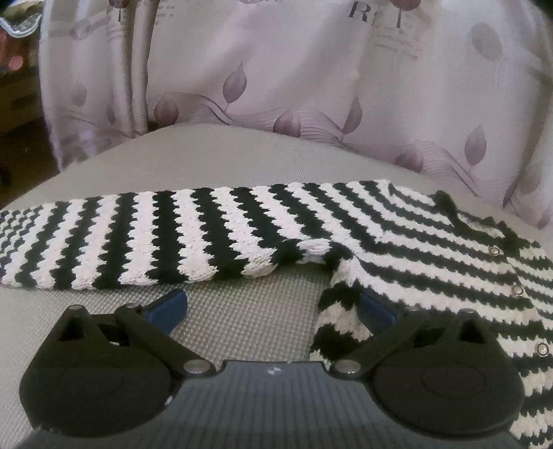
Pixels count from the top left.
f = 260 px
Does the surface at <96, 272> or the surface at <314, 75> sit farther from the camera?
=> The surface at <314, 75>
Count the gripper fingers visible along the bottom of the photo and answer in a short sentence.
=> There are two gripper fingers.
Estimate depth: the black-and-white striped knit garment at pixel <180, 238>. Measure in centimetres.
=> 19.4 centimetres
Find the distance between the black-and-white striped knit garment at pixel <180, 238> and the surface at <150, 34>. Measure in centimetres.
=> 48.0 centimetres
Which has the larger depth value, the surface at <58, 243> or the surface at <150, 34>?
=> The surface at <150, 34>
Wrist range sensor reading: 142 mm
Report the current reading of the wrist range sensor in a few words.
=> 142 mm
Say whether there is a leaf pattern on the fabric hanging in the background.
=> Yes, the fabric in the background has a leaf pattern.
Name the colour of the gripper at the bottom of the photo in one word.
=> Black
